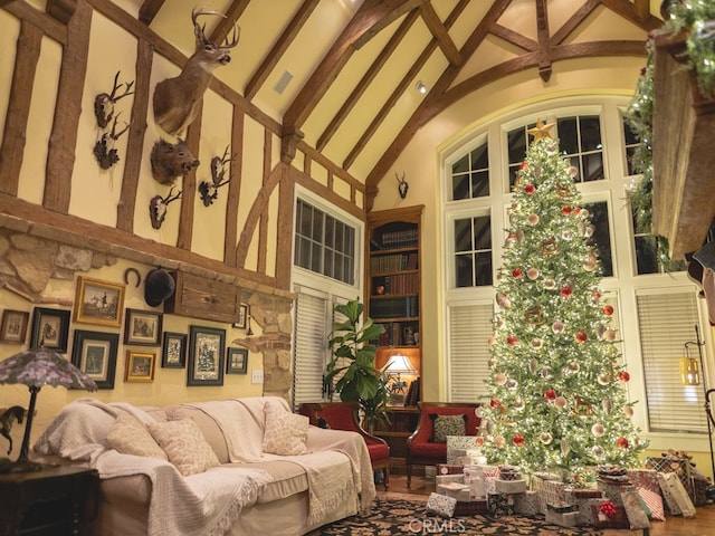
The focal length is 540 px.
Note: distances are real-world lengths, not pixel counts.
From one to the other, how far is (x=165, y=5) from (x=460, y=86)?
15.0ft

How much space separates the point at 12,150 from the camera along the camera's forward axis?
3.39m

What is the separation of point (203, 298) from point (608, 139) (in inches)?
213

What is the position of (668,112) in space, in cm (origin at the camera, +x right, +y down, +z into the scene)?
(113, -56, 196)

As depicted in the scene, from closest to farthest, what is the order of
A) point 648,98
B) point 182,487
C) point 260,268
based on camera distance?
point 648,98 → point 182,487 → point 260,268

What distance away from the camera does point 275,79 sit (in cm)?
582

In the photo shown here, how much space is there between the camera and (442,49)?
24.6 ft

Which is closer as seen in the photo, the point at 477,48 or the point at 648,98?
the point at 648,98

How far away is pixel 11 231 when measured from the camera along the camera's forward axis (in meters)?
3.29

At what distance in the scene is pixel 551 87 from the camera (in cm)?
727

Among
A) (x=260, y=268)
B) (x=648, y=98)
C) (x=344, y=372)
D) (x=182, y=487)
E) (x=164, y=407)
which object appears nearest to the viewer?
(x=648, y=98)

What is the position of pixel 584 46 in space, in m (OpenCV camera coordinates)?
(2.97, -2.89, 7.08)

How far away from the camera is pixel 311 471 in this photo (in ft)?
13.3

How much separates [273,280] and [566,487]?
11.2 ft

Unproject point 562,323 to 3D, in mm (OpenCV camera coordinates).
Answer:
(1954, 527, 5176)

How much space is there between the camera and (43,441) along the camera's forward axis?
3.14 meters

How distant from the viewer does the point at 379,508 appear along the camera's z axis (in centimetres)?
482

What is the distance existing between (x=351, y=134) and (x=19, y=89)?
14.6 ft

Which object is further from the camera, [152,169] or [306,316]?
[306,316]

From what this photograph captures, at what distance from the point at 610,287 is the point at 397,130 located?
3.65 meters

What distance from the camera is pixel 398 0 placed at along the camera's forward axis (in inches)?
227

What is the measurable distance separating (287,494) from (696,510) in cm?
370

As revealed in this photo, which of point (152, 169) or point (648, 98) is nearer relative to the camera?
point (648, 98)
